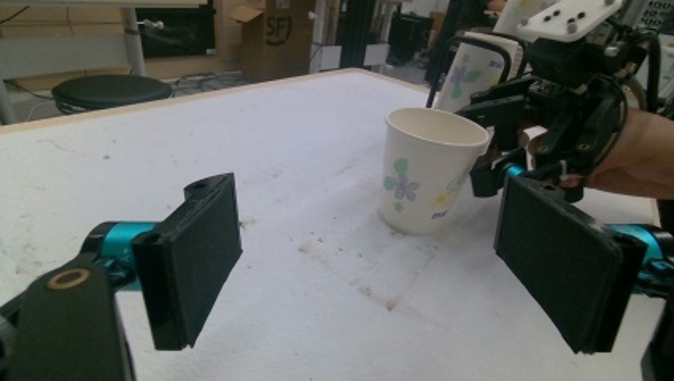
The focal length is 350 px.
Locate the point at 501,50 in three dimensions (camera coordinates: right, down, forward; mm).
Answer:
(150, -128, 313)

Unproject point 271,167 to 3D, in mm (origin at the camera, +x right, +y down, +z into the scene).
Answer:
(-63, -22, 327)

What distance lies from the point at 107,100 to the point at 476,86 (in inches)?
38.72

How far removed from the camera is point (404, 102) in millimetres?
568

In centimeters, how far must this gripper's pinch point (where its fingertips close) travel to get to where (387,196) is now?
15.3

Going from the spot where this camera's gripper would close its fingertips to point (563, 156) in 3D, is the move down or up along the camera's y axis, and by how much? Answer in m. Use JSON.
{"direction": "up", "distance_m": 0.030}

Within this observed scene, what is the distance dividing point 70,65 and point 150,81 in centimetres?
79.0

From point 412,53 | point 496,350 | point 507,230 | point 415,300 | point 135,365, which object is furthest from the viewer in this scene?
point 412,53

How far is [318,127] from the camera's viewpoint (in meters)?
0.43

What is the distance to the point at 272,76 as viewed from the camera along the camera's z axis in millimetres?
2628

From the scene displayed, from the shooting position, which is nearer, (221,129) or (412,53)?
(221,129)

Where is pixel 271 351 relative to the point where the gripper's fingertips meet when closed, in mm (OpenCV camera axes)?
(-42, 73, 58)

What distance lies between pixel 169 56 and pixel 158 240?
278.2 centimetres

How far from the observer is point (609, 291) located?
0.212 ft

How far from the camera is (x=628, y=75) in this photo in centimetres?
23.9

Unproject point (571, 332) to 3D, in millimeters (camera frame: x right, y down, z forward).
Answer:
(50, 31, 74)

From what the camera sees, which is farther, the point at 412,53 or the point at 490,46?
the point at 412,53

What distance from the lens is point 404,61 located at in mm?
3492

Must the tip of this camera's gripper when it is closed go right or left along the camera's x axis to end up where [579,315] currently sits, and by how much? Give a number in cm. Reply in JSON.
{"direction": "right", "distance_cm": 4.1}

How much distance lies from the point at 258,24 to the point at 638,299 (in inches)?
105.11

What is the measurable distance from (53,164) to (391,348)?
0.30 metres

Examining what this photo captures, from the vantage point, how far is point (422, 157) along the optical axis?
9.02 inches

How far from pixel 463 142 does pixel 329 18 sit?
2.42 metres

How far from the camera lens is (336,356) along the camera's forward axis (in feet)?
0.57

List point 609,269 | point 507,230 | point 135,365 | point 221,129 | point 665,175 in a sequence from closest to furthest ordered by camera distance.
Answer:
point 609,269 < point 507,230 < point 135,365 < point 665,175 < point 221,129

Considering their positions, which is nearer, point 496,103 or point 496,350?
point 496,350

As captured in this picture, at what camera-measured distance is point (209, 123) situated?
15.59 inches
